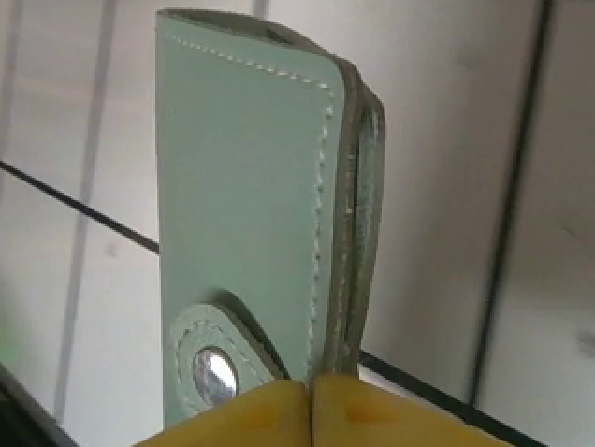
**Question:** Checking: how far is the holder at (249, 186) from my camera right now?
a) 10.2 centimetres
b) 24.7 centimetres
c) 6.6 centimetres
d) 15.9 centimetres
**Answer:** a)

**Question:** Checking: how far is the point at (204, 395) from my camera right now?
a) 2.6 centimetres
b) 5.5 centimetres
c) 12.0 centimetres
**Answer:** c)

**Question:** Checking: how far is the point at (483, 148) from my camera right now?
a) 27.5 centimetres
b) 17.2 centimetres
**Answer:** b)

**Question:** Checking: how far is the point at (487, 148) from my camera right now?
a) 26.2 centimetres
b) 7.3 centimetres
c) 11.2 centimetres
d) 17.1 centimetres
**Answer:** d)

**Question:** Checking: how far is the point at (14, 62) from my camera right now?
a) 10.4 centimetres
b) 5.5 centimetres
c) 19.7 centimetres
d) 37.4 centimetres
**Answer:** d)

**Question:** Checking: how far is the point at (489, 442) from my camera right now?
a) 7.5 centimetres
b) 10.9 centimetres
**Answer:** a)

